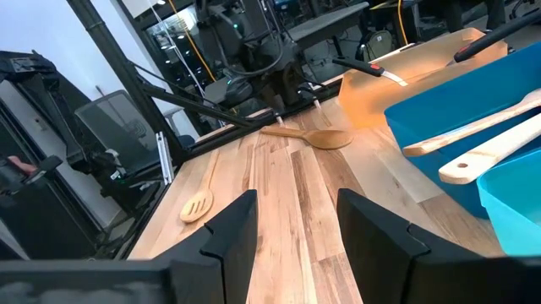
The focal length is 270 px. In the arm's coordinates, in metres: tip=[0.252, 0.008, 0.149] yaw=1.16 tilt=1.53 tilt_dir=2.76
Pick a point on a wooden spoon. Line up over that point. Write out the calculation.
Wooden spoon: pixel (472, 164)
Spot straight below the gripper: below the image
Gap right in the image: about 0.114 m
Gap up in the image: about 0.099 m
Image right, in the arm's axes = (cos(yaw), sin(yaw)) = (cos(1.16), sin(1.16)) = (0.399, 0.917)
Image up, in the arm's axes = (-sin(yaw), cos(yaw)) = (-0.917, 0.399)
Move = gap right * image right + gap up * image up = 0.114 * (0.399, 0.917) + 0.099 * (-0.917, 0.399) = (-0.045, 0.144) m
Goal = tip + move = (0.252, 0.008) + (-0.045, 0.144) = (0.207, 0.152) m
Distance to move = sqrt((-0.045)^2 + 0.144^2) = 0.151 m
Lined up before moving (within 0.02 m)? 0.151 >= 0.02, so no
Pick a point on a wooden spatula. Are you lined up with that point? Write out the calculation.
Wooden spatula: pixel (427, 146)
Spot straight below the gripper: below the image
Gap right in the image: about 0.095 m
Gap up in the image: about 0.129 m
Image right, in the arm's axes = (cos(yaw), sin(yaw)) = (cos(1.16), sin(1.16)) = (0.399, 0.917)
Image up, in the arm's axes = (-sin(yaw), cos(yaw)) = (-0.917, 0.399)
Move = gap right * image right + gap up * image up = 0.095 * (0.399, 0.917) + 0.129 * (-0.917, 0.399) = (-0.080, 0.139) m
Goal = tip + move = (0.252, 0.008) + (-0.080, 0.139) = (0.172, 0.147) m
Distance to move = sqrt((-0.080)^2 + 0.139^2) = 0.160 m
Lined up (within 0.02 m)? 0.160 >= 0.02, so no
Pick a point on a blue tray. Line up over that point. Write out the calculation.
Blue tray: pixel (489, 89)
Spot straight below the gripper: below the image
Gap right in the image: about 0.252 m
Gap up in the image: about 0.292 m
Image right, in the arm's axes = (cos(yaw), sin(yaw)) = (cos(1.16), sin(1.16)) = (0.399, 0.917)
Image up, in the arm's axes = (-sin(yaw), cos(yaw)) = (-0.917, 0.399)
Move = gap right * image right + gap up * image up = 0.252 * (0.399, 0.917) + 0.292 * (-0.917, 0.399) = (-0.167, 0.348) m
Goal = tip + move = (0.252, 0.008) + (-0.167, 0.348) = (0.085, 0.356) m
Distance to move = sqrt((-0.167)^2 + 0.348^2) = 0.386 m
Lined up before moving (within 0.02 m)? 0.386 >= 0.02, so no
